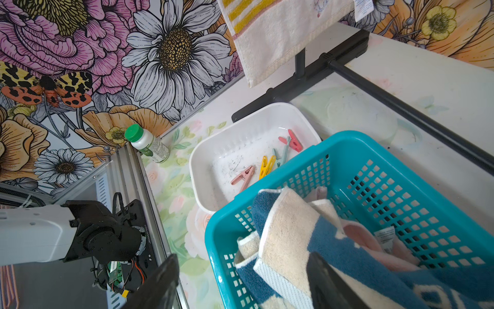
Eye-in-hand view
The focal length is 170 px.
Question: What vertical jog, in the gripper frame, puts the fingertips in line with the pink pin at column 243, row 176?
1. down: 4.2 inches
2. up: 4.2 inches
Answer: 1. down: 4.2 inches

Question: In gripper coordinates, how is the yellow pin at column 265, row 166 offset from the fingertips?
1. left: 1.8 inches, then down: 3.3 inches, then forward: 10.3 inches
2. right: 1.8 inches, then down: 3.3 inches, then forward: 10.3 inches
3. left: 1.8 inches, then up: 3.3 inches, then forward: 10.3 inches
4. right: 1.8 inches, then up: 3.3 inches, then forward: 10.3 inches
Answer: 2. right: 1.8 inches, then down: 3.3 inches, then forward: 10.3 inches

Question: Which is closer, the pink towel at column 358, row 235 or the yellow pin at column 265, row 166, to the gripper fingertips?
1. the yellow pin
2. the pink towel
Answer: 2. the pink towel

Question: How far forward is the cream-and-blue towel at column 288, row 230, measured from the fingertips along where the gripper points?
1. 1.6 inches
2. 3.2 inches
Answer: 2. 3.2 inches

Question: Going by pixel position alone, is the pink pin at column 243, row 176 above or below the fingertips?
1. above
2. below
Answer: 1. above

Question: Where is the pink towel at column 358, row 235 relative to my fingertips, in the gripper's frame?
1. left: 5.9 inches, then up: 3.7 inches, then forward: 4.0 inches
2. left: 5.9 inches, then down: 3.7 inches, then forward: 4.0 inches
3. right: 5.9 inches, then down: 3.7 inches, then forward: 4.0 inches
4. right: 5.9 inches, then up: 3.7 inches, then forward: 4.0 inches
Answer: 3. right: 5.9 inches, then down: 3.7 inches, then forward: 4.0 inches

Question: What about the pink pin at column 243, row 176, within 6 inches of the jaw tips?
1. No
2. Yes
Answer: 1. No

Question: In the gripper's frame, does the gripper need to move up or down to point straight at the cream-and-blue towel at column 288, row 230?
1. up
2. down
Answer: 2. down

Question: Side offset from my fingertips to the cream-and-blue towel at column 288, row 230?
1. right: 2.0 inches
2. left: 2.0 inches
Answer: 1. right: 2.0 inches

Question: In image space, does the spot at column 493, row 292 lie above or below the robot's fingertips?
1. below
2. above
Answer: 1. below

